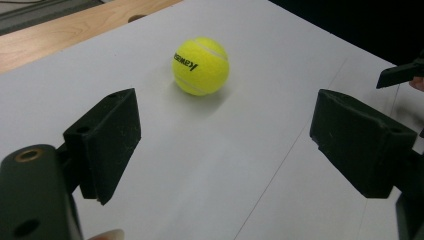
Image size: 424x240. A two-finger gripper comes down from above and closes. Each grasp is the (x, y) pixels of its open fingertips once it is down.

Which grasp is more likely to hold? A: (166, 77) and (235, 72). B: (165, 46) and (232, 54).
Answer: A

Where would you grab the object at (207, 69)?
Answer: [[163, 72], [233, 68]]

